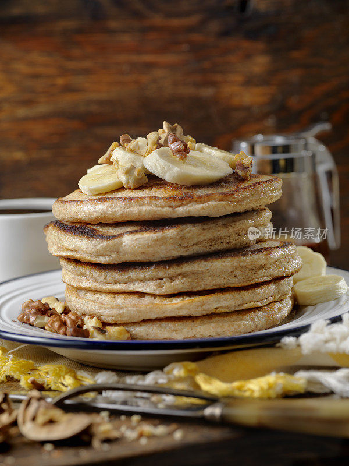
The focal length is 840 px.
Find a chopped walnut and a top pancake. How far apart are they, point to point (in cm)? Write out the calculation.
Chopped walnut: pixel (109, 333), depth: about 37.9 cm
Top pancake: pixel (169, 201), depth: about 37.4 cm
Gap across the image: about 6.5 cm
Depth gap = 37.9 - 37.4 = 0.5 cm
Distance = sqrt(gap across the image^2 + depth gap^2) = sqrt(6.5^2 + 0.5^2) = 6.5 cm
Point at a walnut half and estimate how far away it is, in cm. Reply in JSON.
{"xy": [131, 176], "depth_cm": 38.9}
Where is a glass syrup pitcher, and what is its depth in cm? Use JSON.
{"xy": [301, 186], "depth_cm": 62.7}
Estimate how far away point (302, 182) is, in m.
0.626
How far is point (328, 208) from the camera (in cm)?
69.2
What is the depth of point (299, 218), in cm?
62.8
